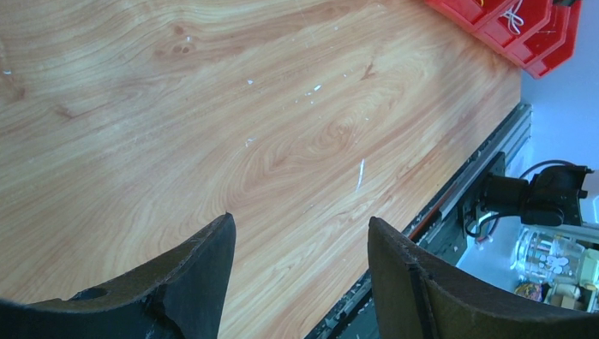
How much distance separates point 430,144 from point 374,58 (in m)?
0.169

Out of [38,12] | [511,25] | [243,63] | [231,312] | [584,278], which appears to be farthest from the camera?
[584,278]

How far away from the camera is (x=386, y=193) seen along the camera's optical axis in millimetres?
414

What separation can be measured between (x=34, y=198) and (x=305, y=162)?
0.620 feet

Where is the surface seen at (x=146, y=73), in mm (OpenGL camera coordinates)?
(-85, 53, -207)

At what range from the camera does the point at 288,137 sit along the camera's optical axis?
29.2cm

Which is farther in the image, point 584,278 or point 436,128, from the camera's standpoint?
point 584,278

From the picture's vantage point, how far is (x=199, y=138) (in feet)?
0.776

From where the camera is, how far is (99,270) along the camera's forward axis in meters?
0.202

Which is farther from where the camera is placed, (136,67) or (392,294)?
(136,67)

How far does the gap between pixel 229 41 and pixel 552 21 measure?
0.584 m

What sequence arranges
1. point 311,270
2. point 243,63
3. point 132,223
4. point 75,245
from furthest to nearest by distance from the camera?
point 311,270, point 243,63, point 132,223, point 75,245

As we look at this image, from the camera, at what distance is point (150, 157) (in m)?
0.215

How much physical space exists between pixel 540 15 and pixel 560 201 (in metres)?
0.262

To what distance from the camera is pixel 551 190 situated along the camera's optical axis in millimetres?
538

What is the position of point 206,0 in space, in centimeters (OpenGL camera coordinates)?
(-5.6, 10.3, -22.8)

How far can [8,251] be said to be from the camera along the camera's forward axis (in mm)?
172

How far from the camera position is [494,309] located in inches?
2.46

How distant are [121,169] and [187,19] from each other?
3.76 inches

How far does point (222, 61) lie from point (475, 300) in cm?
21.2

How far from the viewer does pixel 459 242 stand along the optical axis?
0.589m

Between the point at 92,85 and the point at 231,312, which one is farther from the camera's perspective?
the point at 231,312

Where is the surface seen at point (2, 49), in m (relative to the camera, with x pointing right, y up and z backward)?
(-0.128, 0.052, -0.162)
